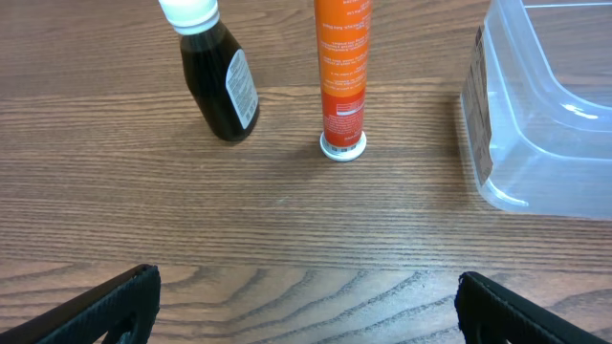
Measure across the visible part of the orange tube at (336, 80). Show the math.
Real span ≈ 2.5 cm
Edges: (320, 80), (365, 80)
Span in the image = 365 - 320 = 45 px
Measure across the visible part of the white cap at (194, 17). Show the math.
Real span ≈ 2.8 cm
Edges: (166, 17), (218, 17)
Span in the image = 218 - 166 = 52 px
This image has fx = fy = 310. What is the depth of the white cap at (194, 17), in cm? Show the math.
Distance = focal length * real span / span in the image = 310 * 2.8 / 52 = 16.7 cm
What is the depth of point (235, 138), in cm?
24.3
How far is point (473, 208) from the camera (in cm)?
20.0
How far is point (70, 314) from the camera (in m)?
0.062
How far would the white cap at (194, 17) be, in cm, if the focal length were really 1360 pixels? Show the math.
Distance = focal length * real span / span in the image = 1360 * 2.8 / 52 = 73.2 cm
